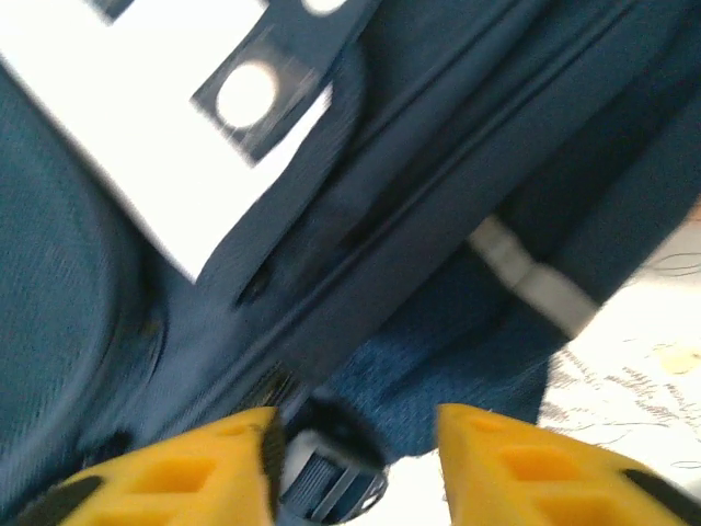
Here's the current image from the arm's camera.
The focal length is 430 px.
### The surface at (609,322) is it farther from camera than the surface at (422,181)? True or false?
True.

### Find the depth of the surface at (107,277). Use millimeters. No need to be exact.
Approx. 107 mm.

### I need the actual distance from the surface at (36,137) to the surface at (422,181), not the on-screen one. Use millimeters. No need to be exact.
Approx. 105 mm.

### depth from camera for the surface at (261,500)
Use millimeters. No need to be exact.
Approx. 74 mm.

